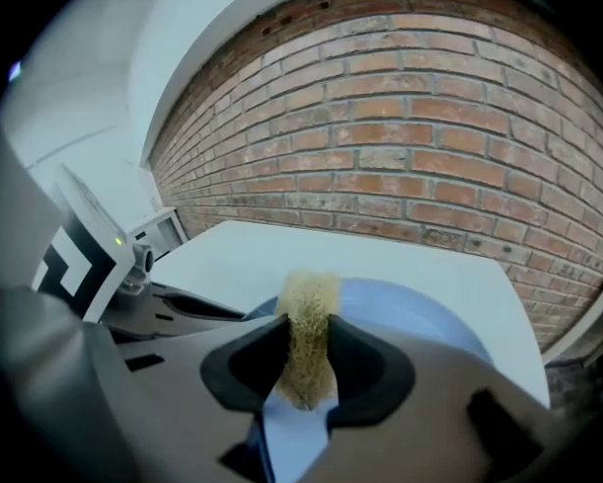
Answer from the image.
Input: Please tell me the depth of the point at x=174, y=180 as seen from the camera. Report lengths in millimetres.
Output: 1039 mm, roughly.
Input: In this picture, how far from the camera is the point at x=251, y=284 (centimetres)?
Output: The camera is 25.0 cm from the point at x=251, y=284.
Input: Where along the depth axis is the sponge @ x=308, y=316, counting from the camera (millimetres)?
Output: That's 103 mm.
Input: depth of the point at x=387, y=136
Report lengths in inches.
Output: The camera is 10.4 in from the point at x=387, y=136.
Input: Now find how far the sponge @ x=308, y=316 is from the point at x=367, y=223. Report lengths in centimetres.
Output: Looks like 35.6 cm.
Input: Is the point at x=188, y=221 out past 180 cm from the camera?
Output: no
